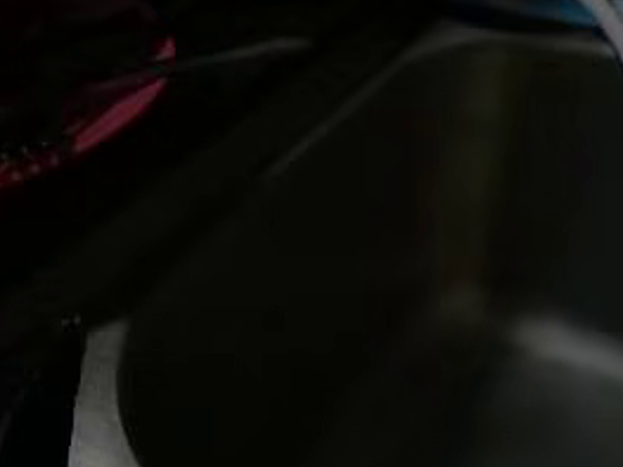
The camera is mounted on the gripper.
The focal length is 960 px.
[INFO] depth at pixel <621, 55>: 46.9 centimeters
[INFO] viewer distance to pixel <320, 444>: 46.6 centimeters
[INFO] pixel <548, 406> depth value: 53.4 centimeters
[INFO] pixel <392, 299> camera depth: 50.9 centimeters
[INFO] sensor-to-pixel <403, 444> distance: 49.7 centimeters
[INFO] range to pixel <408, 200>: 48.3 centimeters
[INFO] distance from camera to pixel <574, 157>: 50.6 centimeters
